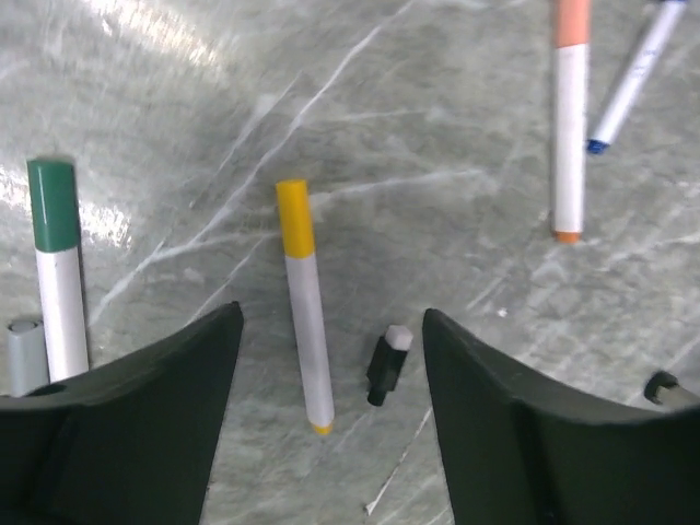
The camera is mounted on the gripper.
- From the camera's view, is the claim 'the blue-marked pen at (640, 66) is not right of the yellow cap at (293, 219)' mistaken?
= yes
- Would moving the loose black cap at (387, 364) leftward in the camera view bring it horizontally closer to the blue-marked pen at (640, 66)?
= no
- If the yellow cap at (293, 219) and the green cap at (51, 202) swapped places, which one would move leftward in the picture, the green cap at (51, 202) or the yellow cap at (293, 219)?
= the yellow cap
- Sorting detections by x ascending, would the orange-capped pen at (569, 109) come after or before an object sitting exactly at the image centre?
= after
- If the arm on the image's right takes whichever of the two is further right, which does it take, the loose black cap at (387, 364) or the orange-capped pen at (569, 109)?
= the orange-capped pen
